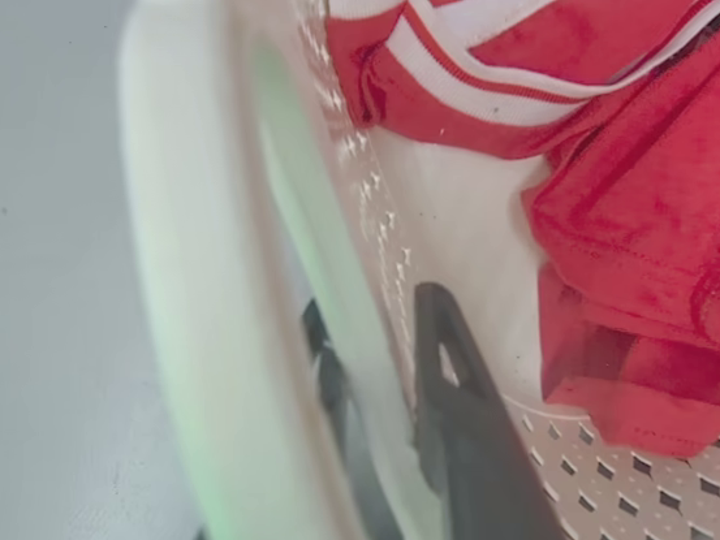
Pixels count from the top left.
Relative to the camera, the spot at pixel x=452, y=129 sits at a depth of 0.23 m.
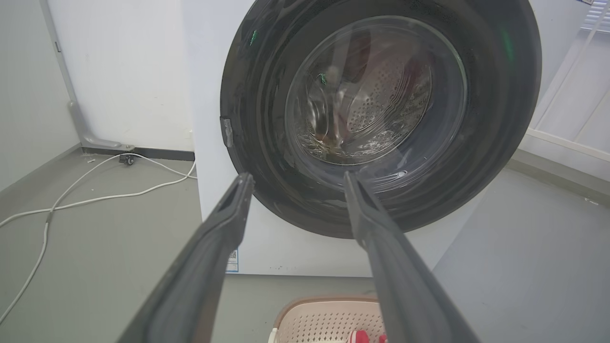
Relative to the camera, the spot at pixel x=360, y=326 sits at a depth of 0.52 m.
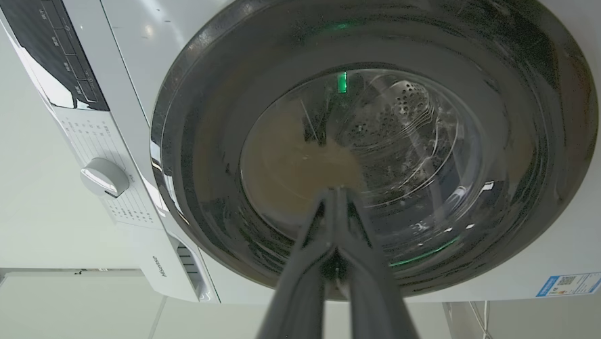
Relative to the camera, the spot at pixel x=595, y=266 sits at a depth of 0.51 m.
